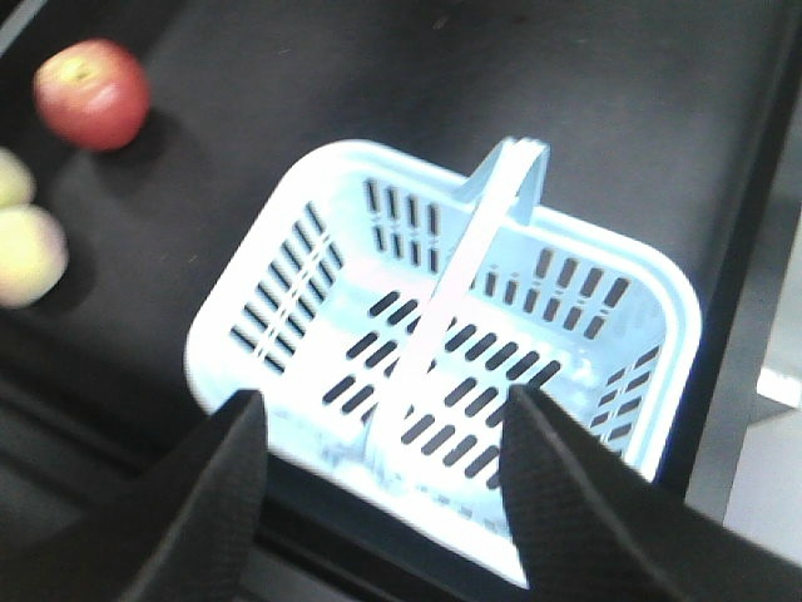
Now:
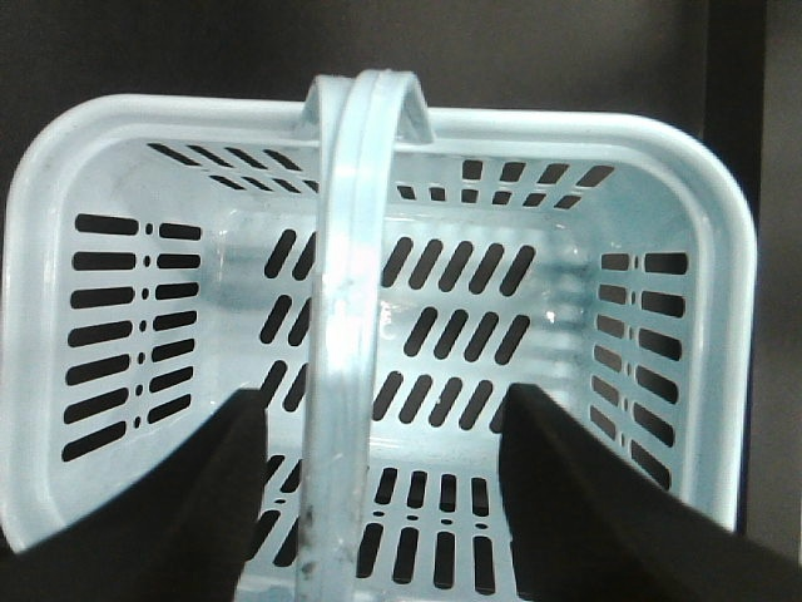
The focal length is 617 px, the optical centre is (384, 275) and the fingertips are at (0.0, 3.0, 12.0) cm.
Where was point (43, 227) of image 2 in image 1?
[293, 196]
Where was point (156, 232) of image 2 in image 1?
[328, 243]
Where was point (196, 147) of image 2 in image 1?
[390, 191]
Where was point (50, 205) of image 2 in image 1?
[303, 187]
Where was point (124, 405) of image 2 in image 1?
[262, 334]
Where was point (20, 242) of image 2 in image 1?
[280, 197]
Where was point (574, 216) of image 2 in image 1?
[595, 348]
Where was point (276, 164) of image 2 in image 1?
[425, 225]
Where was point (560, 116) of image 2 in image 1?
[611, 234]
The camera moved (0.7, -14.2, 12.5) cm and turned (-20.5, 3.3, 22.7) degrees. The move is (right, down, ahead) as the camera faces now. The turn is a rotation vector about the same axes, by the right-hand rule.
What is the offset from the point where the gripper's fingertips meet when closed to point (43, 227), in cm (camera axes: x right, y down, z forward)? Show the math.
Same point in image 1: (293, 196)
Lens distortion: small
With the camera's turn undone = (293, 196) rotated by (20.5, -3.3, -22.7) degrees = (172, 11)
Parallax in y = 11 - 227 = -216 px
Pixels from centre = 11 - 275 = -264 px
Depth = (focal length * move down - pixels from centre * move ahead) / parallax = (617 * (-14.2) - (-264) * 12.5) / (-216) = (-8761.4 - (-3300)) / (-216) = -5461.4 / (-216) = 25.3 cm
Right of the camera ≈ -13.8 cm
Down from the camera ≈ -2.0 cm
Offset = (right, down, depth) - fingertips = (-13.8, -2.0, 25.3) - (0.0, 3.0, 12.0) = (-13.8, -5.0, 13.3) cm
Between the fingers? no
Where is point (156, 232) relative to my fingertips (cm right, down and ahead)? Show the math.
Same point in image 1: (328, 243)
Lens distortion: small
With the camera's turn undone = (328, 243) rotated by (20.5, -3.3, -22.7) degrees = (232, 47)
Parallax in y = 47 - 232 = -185 px
Pixels from centre = 47 - 275 = -228 px
Depth = (focal length * move down - pixels from centre * move ahead) / parallax = (617 * (-14.2) - (-228) * 12.5) / (-185) = (-8761.4 - (-2850)) / (-185) = -5911.4 / (-185) = 32.0 cm
Right of the camera = (x - centre x) * depth / focal length = (156 - 384) * 32.0 / 617 = -11.8 cm
Down from the camera = (y - centre y) * depth / focal length = (232 - 275) * 32.0 / 617 = -2.2 cm
Offset = (right, down, depth) - fingertips = (-11.8, -2.2, 32.0) - (0.0, 3.0, 12.0) = (-11.8, -5.2, 20.0) cm
Between the fingers? no
